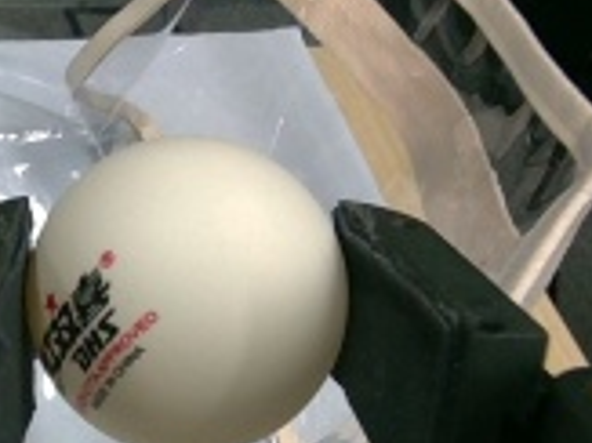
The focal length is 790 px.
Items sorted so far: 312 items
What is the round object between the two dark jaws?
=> It is a white table tennis ball with printed markings.
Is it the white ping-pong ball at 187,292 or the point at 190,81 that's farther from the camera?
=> the point at 190,81
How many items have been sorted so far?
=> 312 items
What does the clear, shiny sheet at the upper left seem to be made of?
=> It seems to be made of clear plastic.
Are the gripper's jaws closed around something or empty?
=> They are closed around something, holding it between them.
